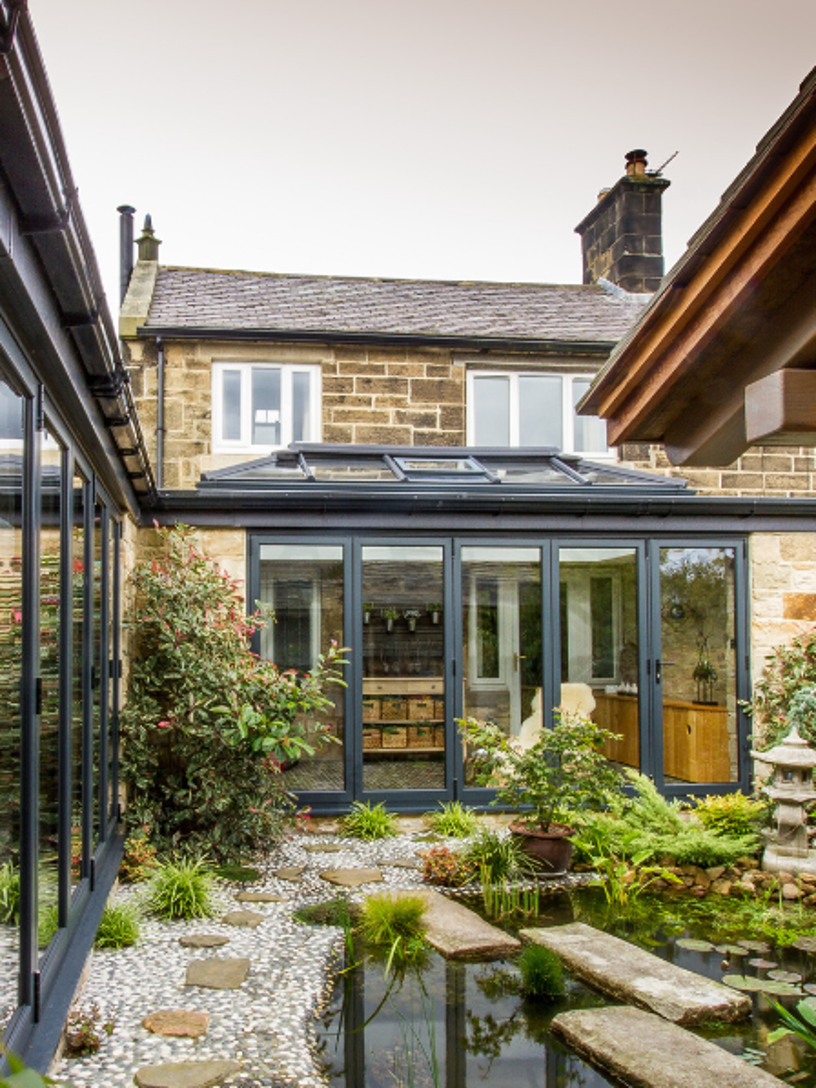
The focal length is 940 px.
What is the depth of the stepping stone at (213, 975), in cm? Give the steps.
Edges: (185, 973), (248, 973)
True span: about 27.5 cm
Span in the image = 248 - 185 = 63 px
Depth = focal length * true span / span in the image = 940 * 27.5 / 63 = 410.3 cm
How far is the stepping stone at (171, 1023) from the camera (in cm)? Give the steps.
Edges: (142, 1021), (208, 1024)
True span: about 24.9 cm
Span in the image = sqrt((208 - 142)^2 + (1024 - 1021)^2) = 66 px
Depth = focal length * true span / span in the image = 940 * 24.9 / 66 = 354.6 cm
